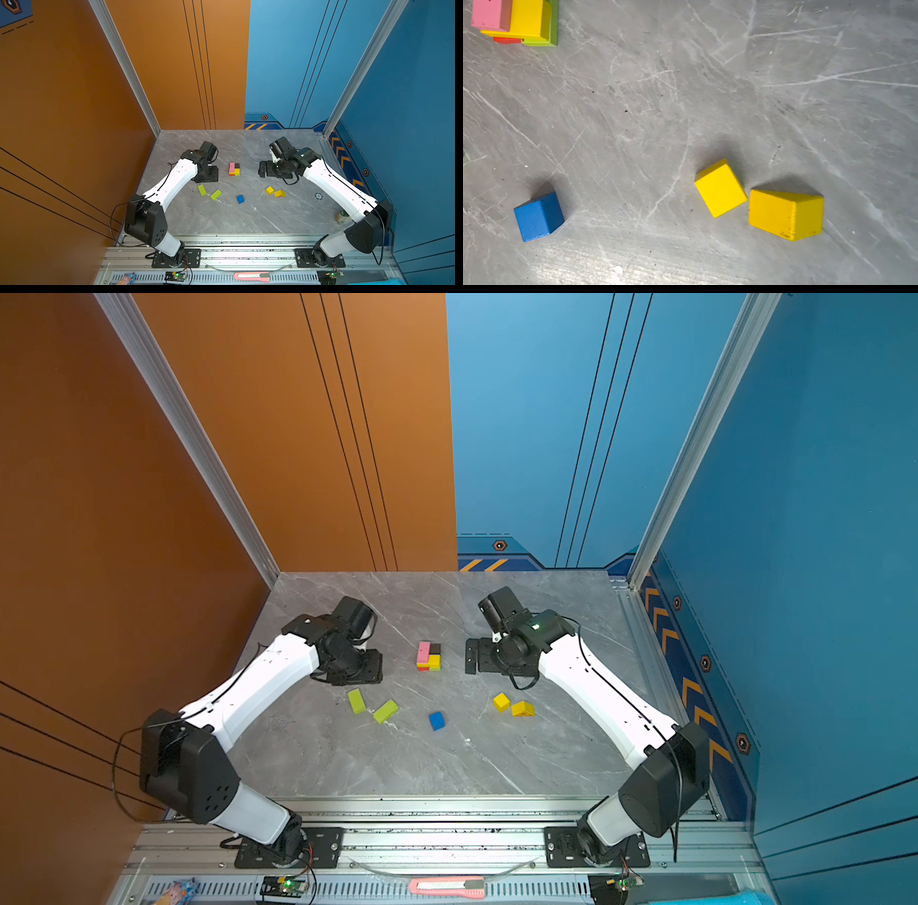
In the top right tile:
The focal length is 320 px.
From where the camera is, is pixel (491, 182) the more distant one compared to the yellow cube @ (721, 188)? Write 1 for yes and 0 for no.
1

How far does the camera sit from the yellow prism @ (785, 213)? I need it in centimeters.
26.2cm

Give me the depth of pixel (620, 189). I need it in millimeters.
291mm

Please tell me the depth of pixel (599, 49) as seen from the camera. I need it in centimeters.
28.1cm

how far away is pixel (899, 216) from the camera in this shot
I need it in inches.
11.2in

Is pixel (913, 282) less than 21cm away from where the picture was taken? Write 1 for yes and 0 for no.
0

